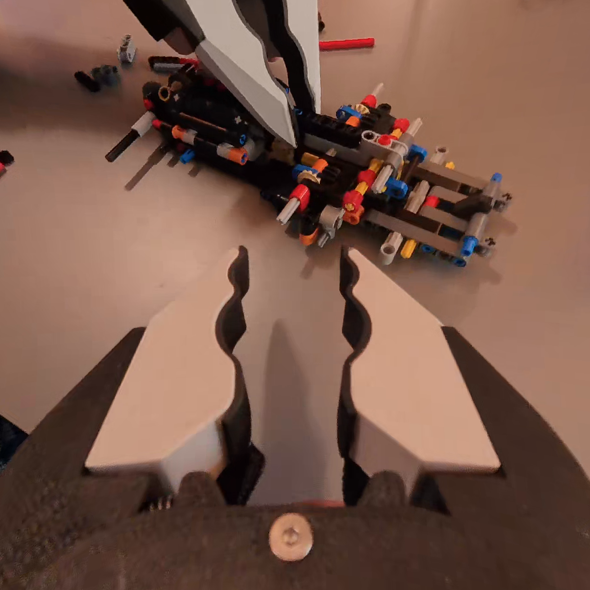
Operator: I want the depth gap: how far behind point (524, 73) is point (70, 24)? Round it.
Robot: 0.04 m.
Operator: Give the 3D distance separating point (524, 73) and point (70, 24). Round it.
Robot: 0.34 m.
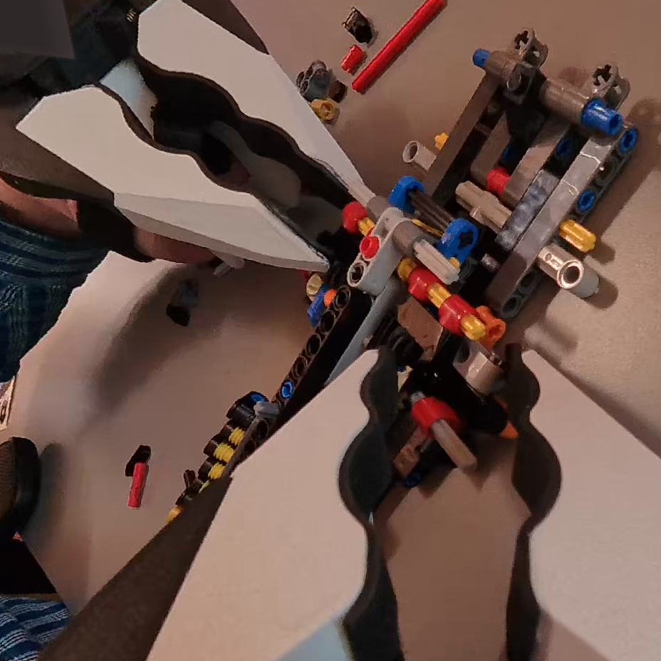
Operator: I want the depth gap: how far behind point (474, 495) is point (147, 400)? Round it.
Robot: 0.21 m.
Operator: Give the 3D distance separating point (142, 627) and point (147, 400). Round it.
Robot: 0.29 m.
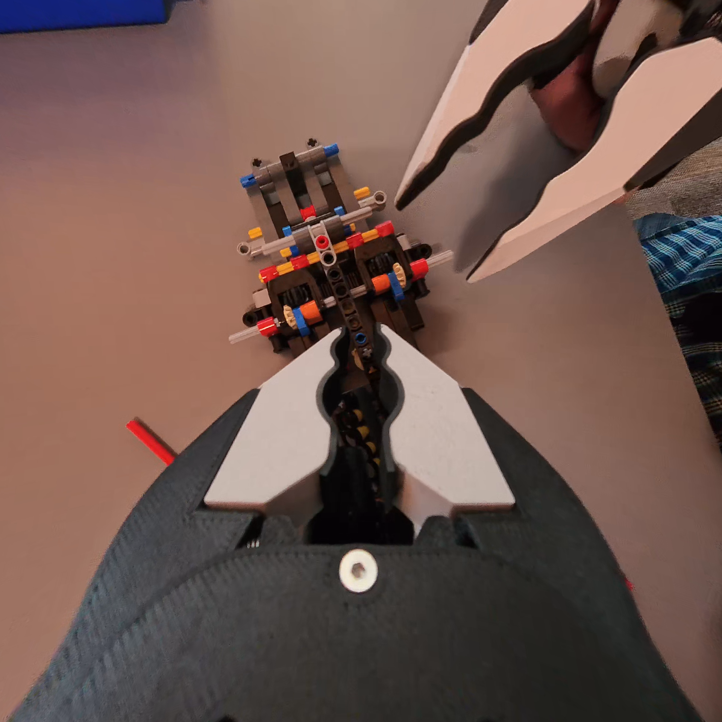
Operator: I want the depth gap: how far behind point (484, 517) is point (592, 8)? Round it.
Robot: 0.05 m.
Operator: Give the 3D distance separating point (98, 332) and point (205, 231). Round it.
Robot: 0.08 m.
